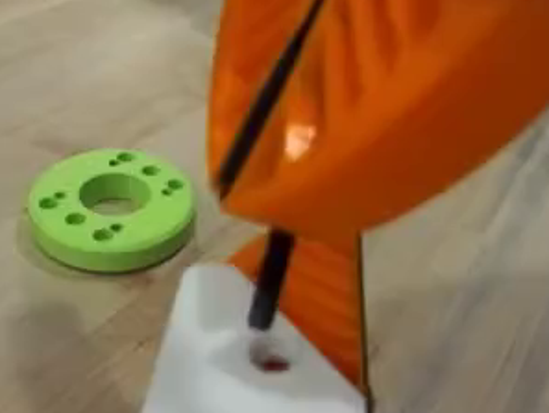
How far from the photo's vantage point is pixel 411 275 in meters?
0.404

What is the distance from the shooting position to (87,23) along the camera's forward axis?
1.936 ft

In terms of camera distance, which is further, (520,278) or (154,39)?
(154,39)

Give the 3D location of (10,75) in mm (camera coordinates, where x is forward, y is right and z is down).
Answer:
(511, -188, -95)

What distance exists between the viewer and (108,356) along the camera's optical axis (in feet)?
1.101

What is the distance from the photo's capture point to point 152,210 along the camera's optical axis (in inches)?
15.29

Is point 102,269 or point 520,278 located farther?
point 520,278

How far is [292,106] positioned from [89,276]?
10.92 inches

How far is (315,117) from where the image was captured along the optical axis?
118 millimetres

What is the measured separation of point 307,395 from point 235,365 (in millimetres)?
14

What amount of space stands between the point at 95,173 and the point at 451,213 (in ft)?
0.758

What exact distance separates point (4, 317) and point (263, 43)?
253 millimetres

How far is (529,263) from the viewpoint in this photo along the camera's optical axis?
0.425m

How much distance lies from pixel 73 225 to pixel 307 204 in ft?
0.952

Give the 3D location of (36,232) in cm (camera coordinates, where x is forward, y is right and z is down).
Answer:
(37.7, -12.5, 1.3)

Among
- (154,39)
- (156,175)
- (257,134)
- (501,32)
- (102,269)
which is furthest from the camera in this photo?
(154,39)

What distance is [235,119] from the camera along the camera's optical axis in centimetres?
14.6

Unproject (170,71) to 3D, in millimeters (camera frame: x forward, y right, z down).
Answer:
(548, -81, -107)

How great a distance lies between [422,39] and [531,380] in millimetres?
305

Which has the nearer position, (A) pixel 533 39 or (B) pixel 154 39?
(A) pixel 533 39

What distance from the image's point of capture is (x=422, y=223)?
1.453 ft

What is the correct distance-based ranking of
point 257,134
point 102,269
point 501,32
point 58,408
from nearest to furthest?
point 501,32 < point 257,134 < point 58,408 < point 102,269

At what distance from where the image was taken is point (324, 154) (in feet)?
0.358
